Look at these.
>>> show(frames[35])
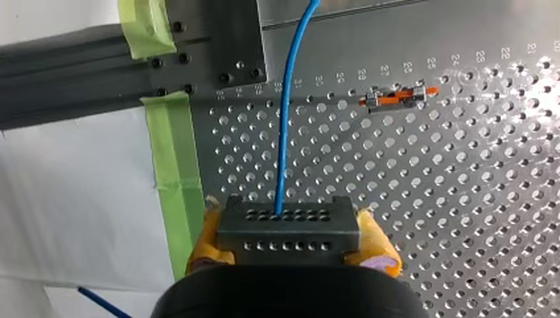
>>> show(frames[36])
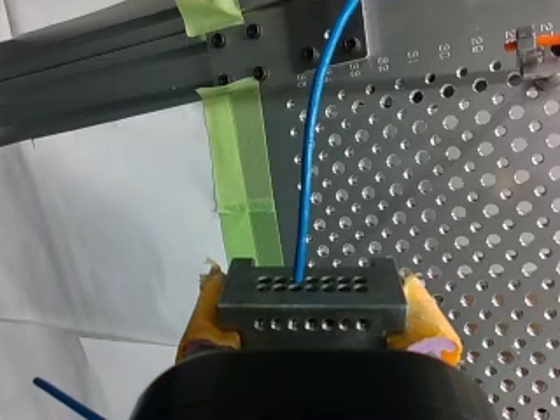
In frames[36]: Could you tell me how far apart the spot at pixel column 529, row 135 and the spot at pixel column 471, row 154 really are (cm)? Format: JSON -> {"value_cm": 3.6}
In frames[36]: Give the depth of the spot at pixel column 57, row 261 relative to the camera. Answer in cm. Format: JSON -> {"value_cm": 52.4}
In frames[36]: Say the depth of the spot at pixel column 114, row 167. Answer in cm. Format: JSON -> {"value_cm": 46.7}
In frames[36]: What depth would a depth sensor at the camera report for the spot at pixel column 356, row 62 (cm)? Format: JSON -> {"value_cm": 36.2}
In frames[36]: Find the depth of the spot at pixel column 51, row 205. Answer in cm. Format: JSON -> {"value_cm": 51.0}
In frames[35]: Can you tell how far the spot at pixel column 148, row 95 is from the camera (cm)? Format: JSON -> {"value_cm": 41.9}
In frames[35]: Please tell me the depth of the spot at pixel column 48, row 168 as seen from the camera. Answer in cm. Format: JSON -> {"value_cm": 46.1}
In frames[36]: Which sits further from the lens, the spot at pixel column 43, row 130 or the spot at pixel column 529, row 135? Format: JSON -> {"value": "spot at pixel column 43, row 130"}
